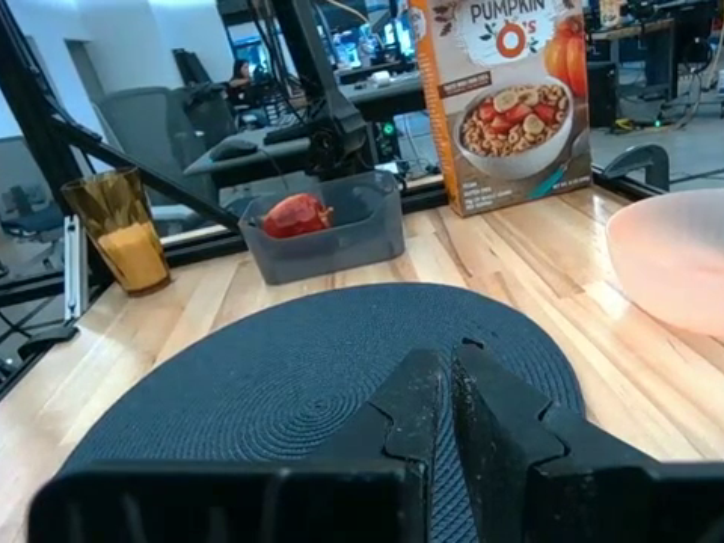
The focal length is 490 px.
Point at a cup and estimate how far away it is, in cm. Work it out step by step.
Location: (106, 196)
Edge pixels: (98, 174), (135, 295)
Span in pixels = sqrt((135 - 98)^2 + (295 - 174)^2) = 127 px
Real span: about 16.3 cm
Distance from the camera = focal length * real span / span in pixels = 490 * 16.3 / 127 = 62.9 cm
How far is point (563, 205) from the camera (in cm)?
66.4
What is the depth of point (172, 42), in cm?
451.8
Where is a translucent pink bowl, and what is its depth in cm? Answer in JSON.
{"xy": [696, 240], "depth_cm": 45.5}
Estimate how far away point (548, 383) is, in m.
0.344
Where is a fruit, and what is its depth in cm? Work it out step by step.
Location: (300, 216)
Edge pixels: (263, 223), (326, 208)
Span in pixels = sqrt((326 - 263)^2 + (223 - 208)^2) = 65 px
Real span: about 8.3 cm
Distance from the camera = focal length * real span / span in pixels = 490 * 8.3 / 65 = 62.6 cm
